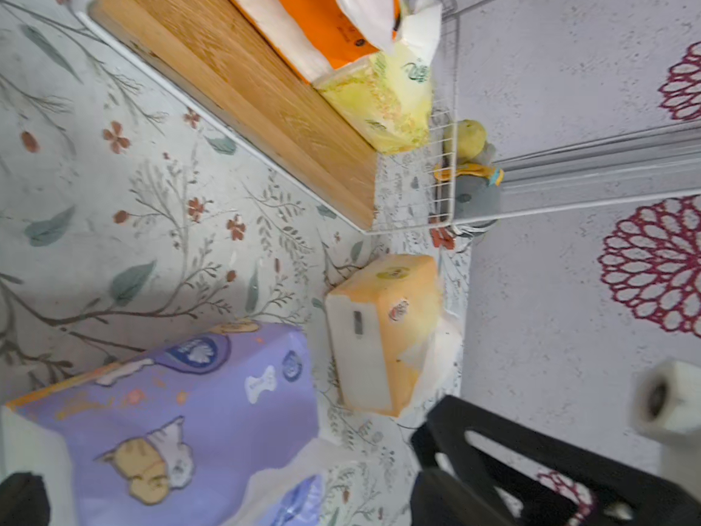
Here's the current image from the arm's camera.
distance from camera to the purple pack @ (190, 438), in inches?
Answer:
5.6in
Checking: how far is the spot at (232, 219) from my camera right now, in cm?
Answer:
24.3cm
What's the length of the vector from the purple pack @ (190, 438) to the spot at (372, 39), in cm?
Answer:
21.3cm
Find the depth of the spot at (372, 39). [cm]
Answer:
23.8cm
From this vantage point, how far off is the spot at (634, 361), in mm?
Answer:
685mm
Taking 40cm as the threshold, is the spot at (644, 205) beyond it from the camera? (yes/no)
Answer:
yes
